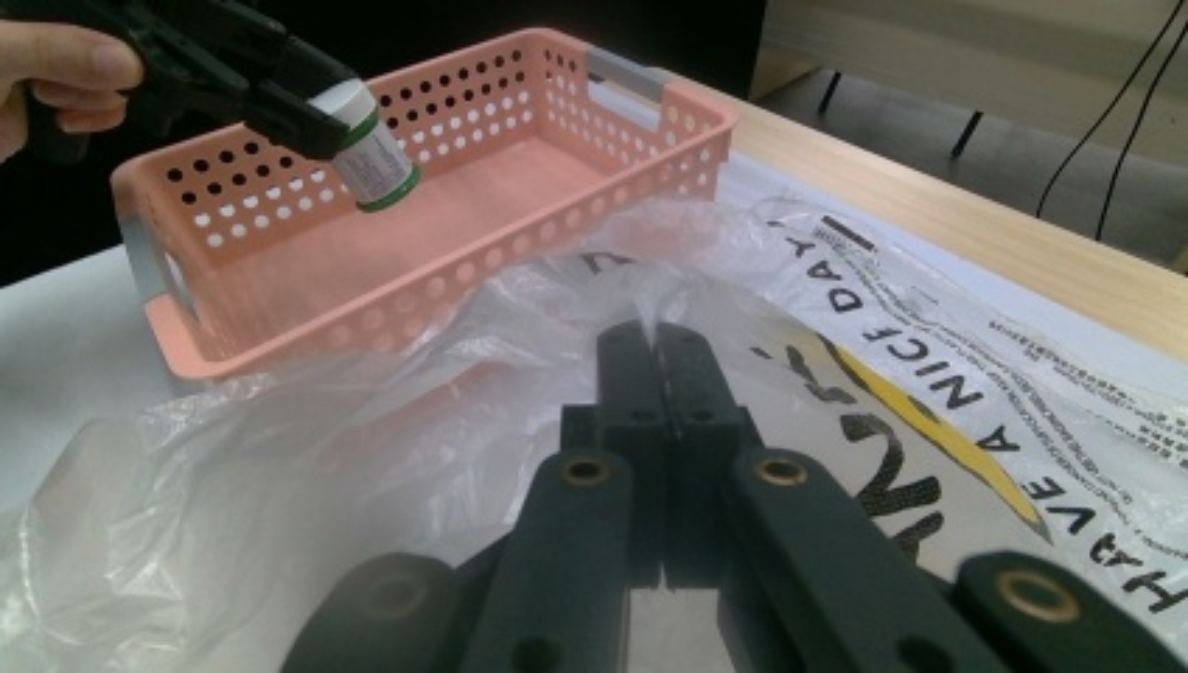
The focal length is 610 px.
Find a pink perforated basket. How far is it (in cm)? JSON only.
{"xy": [281, 273], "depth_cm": 39.9}
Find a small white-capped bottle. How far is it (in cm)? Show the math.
Position in the image: (376, 172)
Edges: (332, 164), (386, 130)
Apparent size = sqrt((386 - 332)**2 + (164 - 130)**2) = 64 px
Actual size ~ 3.1 cm
Distance = focal length * actual size / apparent size = 610 * 3.1 / 64 = 29.5 cm
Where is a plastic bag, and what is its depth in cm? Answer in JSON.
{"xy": [340, 458], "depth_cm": 23.3}
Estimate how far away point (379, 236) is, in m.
0.420
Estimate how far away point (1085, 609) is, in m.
0.053
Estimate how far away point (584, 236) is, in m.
0.308
